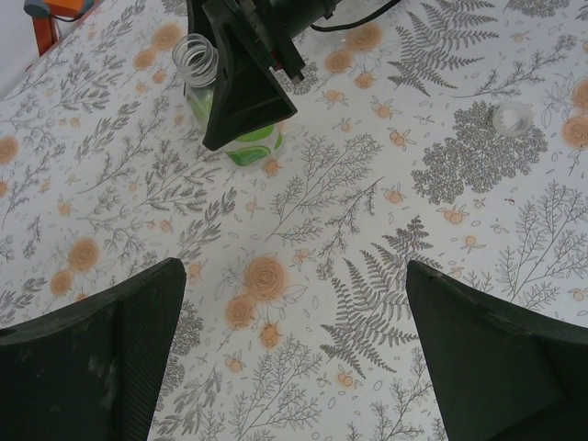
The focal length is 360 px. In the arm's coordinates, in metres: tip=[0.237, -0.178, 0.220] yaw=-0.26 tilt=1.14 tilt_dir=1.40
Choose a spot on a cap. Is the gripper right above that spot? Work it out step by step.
Cap: pixel (512, 117)
Spot straight below the gripper: (339, 296)
Gap right in the picture: about 0.176 m
Gap up in the picture: about 0.171 m
Picture right, in the arm's axes = (cos(yaw), sin(yaw)) = (cos(-0.26), sin(-0.26)) = (0.966, -0.257)
Picture up, in the arm's axes = (-sin(yaw), cos(yaw)) = (0.257, 0.966)
Move = gap right * picture right + gap up * picture up = 0.176 * (0.966, -0.257) + 0.171 * (0.257, 0.966) = (0.214, 0.120) m
Target = tip + move = (0.237, -0.178) + (0.214, 0.120) = (0.451, -0.058) m
Distance to move = sqrt(0.214^2 + 0.120^2) = 0.245 m
Lined up (within 0.02 m)? 0.245 >= 0.02, so no
